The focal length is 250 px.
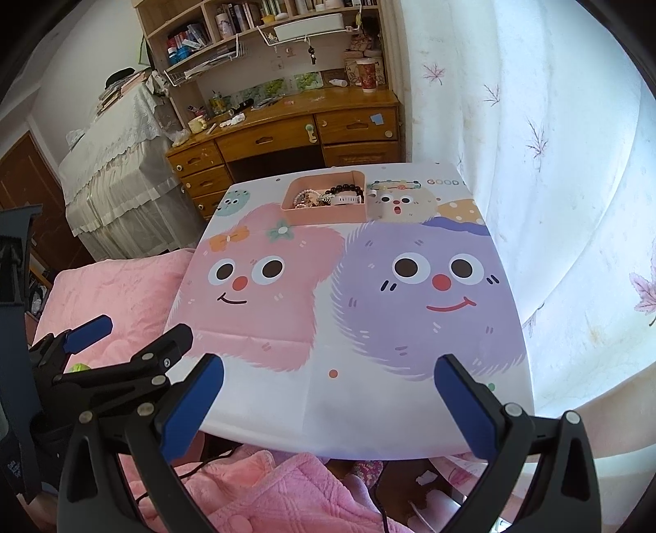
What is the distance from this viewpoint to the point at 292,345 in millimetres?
375

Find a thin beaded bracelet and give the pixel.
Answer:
(396, 185)

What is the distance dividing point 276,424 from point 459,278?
0.37 metres

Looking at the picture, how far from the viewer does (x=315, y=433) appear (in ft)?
0.97

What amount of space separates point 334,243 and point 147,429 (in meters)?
0.45

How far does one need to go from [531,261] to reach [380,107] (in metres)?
0.85

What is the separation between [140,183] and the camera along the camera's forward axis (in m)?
1.05

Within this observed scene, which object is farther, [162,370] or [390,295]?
[390,295]

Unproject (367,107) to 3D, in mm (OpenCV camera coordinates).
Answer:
(149, -689, 810)

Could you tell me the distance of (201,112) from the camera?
1.12 meters

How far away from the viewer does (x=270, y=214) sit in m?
0.57

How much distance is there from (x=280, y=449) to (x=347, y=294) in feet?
0.86

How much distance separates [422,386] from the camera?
305 mm

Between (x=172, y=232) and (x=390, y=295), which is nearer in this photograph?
(x=390, y=295)

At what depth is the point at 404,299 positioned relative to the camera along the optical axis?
0.38m

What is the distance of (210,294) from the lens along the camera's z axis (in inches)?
18.37

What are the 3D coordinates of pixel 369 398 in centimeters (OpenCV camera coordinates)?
(5.4, 15.7, 31.1)

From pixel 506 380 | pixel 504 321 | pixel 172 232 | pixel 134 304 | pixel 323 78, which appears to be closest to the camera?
pixel 506 380
